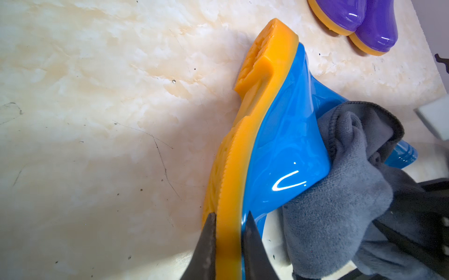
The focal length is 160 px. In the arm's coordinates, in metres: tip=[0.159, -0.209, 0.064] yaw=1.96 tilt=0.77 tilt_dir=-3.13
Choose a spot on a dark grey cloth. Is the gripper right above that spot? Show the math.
Dark grey cloth: pixel (340, 194)
Going straight down, the gripper lands at: (226, 223)
Error right in the picture ≈ 0.095 m
Error up in the picture ≈ 0.013 m
Picture right, in the arm's axes = (cos(yaw), sin(yaw)) = (cos(1.96), sin(1.96)) = (-0.379, 0.925)
Picture up, in the arm's axes = (-sin(yaw), cos(yaw)) = (-0.925, -0.379)
Move = error right × picture right + error up × picture up = 0.095 × (-0.379, 0.925) + 0.013 × (-0.925, -0.379) = (-0.048, 0.083) m
Target = tip + move = (0.159, -0.209) + (-0.048, 0.083) = (0.111, -0.126) m
Length of the move = √((-0.048)² + 0.083²) = 0.096 m
Lined up (within 0.02 m)? 0.096 ≥ 0.02, so no
